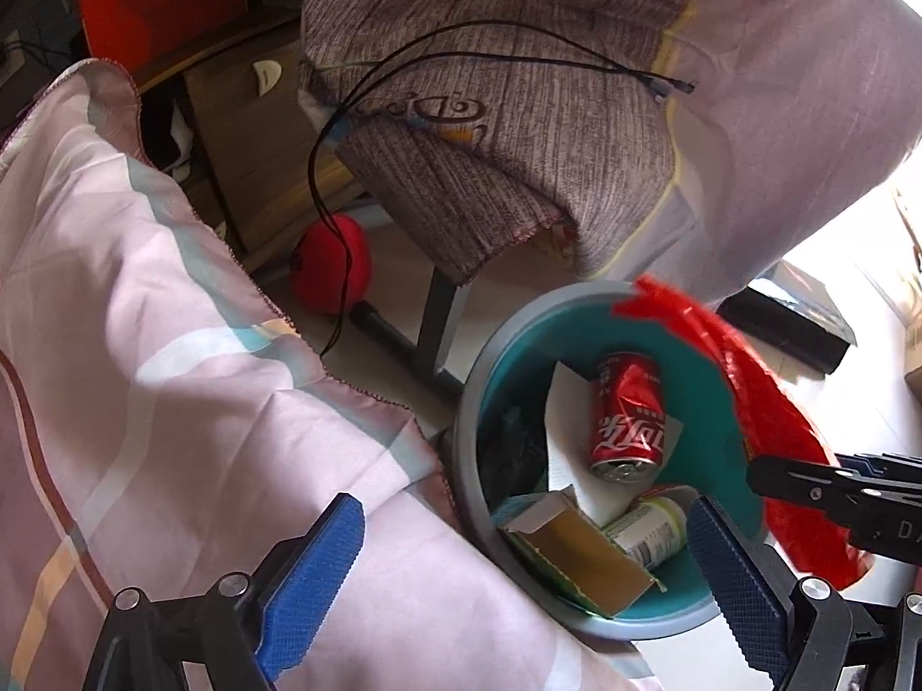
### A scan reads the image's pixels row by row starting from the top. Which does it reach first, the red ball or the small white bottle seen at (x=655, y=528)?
the red ball

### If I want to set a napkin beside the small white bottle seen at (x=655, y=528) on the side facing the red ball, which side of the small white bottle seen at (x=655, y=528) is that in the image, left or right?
left

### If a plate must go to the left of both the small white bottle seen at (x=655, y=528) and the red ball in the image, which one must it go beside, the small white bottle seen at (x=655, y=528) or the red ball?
the red ball

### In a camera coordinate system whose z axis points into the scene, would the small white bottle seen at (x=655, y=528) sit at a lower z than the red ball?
yes

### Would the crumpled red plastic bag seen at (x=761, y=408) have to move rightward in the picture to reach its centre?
no

